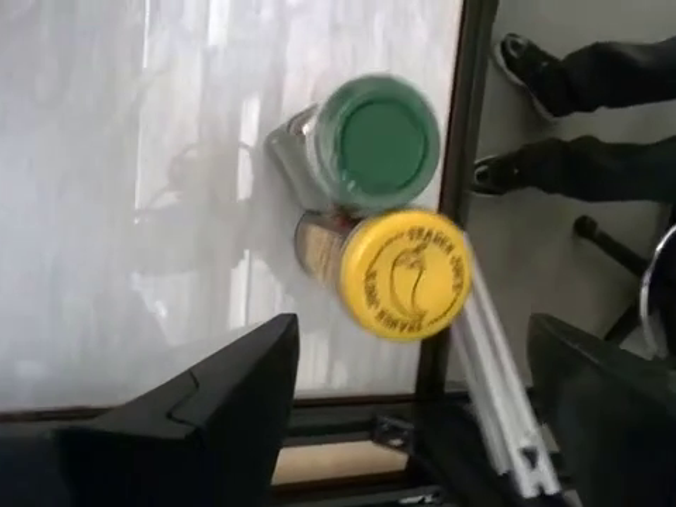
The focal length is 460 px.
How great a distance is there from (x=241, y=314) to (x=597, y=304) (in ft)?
5.013

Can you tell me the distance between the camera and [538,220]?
1.359m

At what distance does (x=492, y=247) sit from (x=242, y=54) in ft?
3.888

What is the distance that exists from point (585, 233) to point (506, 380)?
53.60 inches

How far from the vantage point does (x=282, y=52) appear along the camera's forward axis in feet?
0.865

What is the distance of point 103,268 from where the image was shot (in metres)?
0.256

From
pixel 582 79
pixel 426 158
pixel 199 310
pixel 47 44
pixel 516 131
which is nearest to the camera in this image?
pixel 426 158

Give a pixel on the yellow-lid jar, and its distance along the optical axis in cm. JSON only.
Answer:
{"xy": [404, 275], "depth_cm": 16.8}

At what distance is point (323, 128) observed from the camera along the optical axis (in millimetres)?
158

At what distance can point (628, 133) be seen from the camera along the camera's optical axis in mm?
1395

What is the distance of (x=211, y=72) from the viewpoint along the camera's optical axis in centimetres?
25.5

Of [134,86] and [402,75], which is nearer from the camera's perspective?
[134,86]

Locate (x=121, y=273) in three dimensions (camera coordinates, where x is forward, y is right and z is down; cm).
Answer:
(25.9, -11.8, 1.1)

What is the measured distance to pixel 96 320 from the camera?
25.8cm

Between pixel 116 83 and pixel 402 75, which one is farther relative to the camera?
pixel 402 75

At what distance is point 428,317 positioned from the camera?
6.81 inches

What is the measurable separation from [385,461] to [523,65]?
1.217 metres

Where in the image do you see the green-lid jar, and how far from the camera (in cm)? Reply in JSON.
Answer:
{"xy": [373, 140], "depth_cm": 15.9}

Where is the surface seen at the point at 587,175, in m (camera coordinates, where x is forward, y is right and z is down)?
(1.042, 0.598, -0.187)
